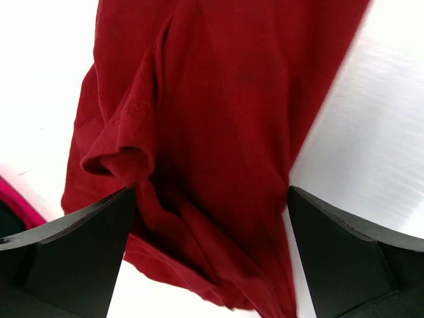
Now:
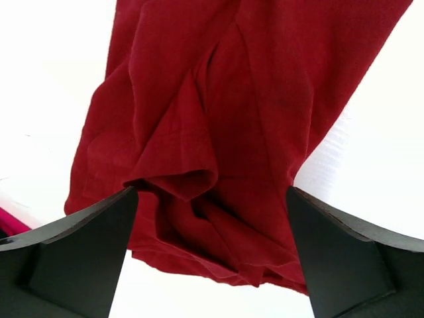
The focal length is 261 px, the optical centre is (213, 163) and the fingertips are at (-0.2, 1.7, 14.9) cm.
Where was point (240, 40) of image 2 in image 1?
[196, 7]
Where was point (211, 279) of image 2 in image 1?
[196, 294]
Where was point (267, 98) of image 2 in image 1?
[231, 73]
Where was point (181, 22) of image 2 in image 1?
out of view
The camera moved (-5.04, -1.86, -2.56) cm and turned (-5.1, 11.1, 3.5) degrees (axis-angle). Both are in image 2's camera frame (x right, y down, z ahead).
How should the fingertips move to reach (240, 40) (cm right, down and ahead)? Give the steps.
Match in image 1: (196, 7)
Lens distortion: small
Without the rotation = (196, 7) rotated by (5.1, -11.1, -3.5) degrees = (130, -30)
Shift in x = 130 - 240 = -110 px
Pixels from centre = 130 - 213 = -83 px
Depth = (focal length * move right - pixels from centre * move ahead) / shift = (261 * (-5.04) - (-83) * (-2.56)) / (-110) = (-1315.44 - 212.48) / (-110) = -1527.92 / (-110) = 13.9 cm
Right of the camera = (x - centre x) * depth / focal length = (240 - 213) * 13.9 / 261 = 1.4 cm
Down from the camera = (y - centre y) * depth / focal length = (40 - 163) * 13.9 / 261 = -6.6 cm
Offset = (right, down, depth) - fingertips = (1.4, -6.6, 13.9) - (-0.2, 1.7, 14.9) = (1.6, -8.3, -1.0) cm
Is that point where the fingertips would close? no
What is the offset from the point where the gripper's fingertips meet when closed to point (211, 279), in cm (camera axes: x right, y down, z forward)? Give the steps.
Match in image 1: (196, 294)
Lens distortion: small
Without the rotation = (196, 294) rotated by (5.1, -11.1, -3.5) degrees = (153, 272)
Shift in x = 153 - 211 = -58 px
Pixels from centre = 153 - 213 = -60 px
Depth = (focal length * move right - pixels from centre * move ahead) / shift = (261 * (-5.04) - (-60) * (-2.56)) / (-58) = (-1315.44 - 153.6) / (-58) = -1469.04 / (-58) = 25.3 cm
Right of the camera = (x - centre x) * depth / focal length = (211 - 213) * 25.3 / 261 = -0.2 cm
Down from the camera = (y - centre y) * depth / focal length = (279 - 163) * 25.3 / 261 = 11.2 cm
Offset = (right, down, depth) - fingertips = (-0.2, 11.2, 25.3) - (-0.2, 1.7, 14.9) = (0.0, 9.5, 10.4) cm
Is that point where the fingertips would close? no
